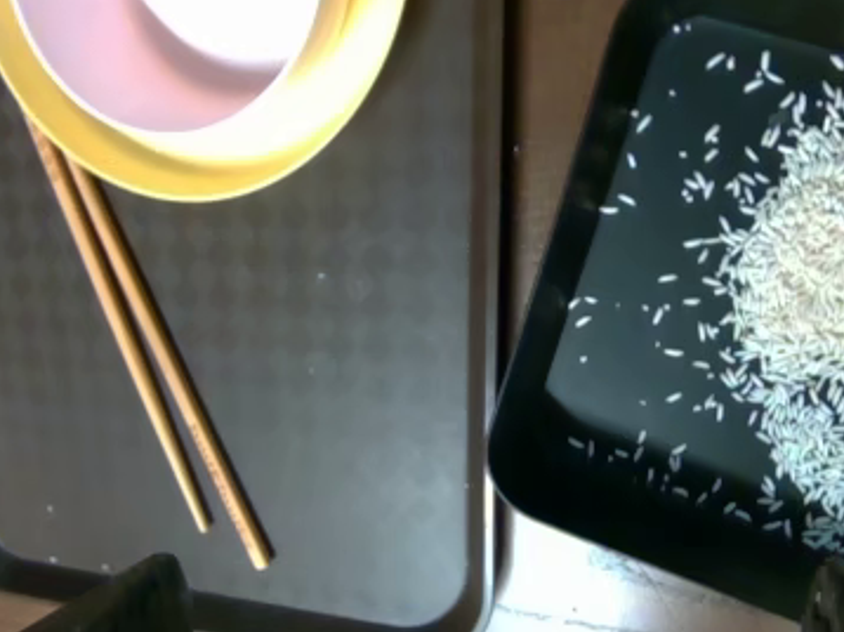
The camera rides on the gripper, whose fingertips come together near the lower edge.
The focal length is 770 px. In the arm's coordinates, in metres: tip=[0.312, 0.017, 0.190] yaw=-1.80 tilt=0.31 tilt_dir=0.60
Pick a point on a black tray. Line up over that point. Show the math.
Black tray: pixel (585, 373)
Where the gripper would land: (616, 326)
Error right in the picture: about -0.011 m
Error up in the picture: about -0.019 m
Picture right, in the arm's axes = (cos(yaw), sin(yaw)) = (cos(-1.80), sin(-1.80)) = (-0.227, -0.974)
Picture up, in the arm's axes = (-sin(yaw), cos(yaw)) = (0.974, -0.227)
Move = error right * picture right + error up * picture up = -0.011 * (-0.227, -0.974) + (-0.019) * (0.974, -0.227) = (-0.016, 0.015) m
Goal = tip + move = (0.312, 0.017) + (-0.016, 0.015) = (0.296, 0.032) m
Length of the move = sqrt((-0.016)^2 + 0.015^2) = 0.022 m
Lined up before the move (within 0.02 m)? 0.022 >= 0.02, so no
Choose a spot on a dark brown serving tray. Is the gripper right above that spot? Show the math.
Dark brown serving tray: pixel (319, 277)
Where the gripper would land: (616, 326)
Error right in the picture: about -0.120 m
Error up in the picture: about 0.014 m
Picture right, in the arm's axes = (cos(yaw), sin(yaw)) = (cos(-1.80), sin(-1.80)) = (-0.227, -0.974)
Picture up, in the arm's axes = (-sin(yaw), cos(yaw)) = (0.974, -0.227)
Move = error right * picture right + error up * picture up = -0.120 * (-0.227, -0.974) + 0.014 * (0.974, -0.227) = (0.041, 0.114) m
Goal = tip + move = (0.312, 0.017) + (0.041, 0.114) = (0.353, 0.131) m
Length of the move = sqrt(0.041^2 + 0.114^2) = 0.121 m
Lined up (within 0.02 m)? 0.121 >= 0.02, so no
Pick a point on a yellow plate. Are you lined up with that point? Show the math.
Yellow plate: pixel (177, 180)
Where the gripper would land: (616, 326)
Error right in the picture: about -0.172 m
Error up in the picture: about 0.052 m
Picture right, in the arm's axes = (cos(yaw), sin(yaw)) = (cos(-1.80), sin(-1.80)) = (-0.227, -0.974)
Picture up, in the arm's axes = (-sin(yaw), cos(yaw)) = (0.974, -0.227)
Move = error right * picture right + error up * picture up = -0.172 * (-0.227, -0.974) + 0.052 * (0.974, -0.227) = (0.090, 0.156) m
Goal = tip + move = (0.312, 0.017) + (0.090, 0.156) = (0.402, 0.173) m
Length of the move = sqrt(0.090^2 + 0.156^2) = 0.180 m
Lined up (within 0.02 m)? 0.180 >= 0.02, so no
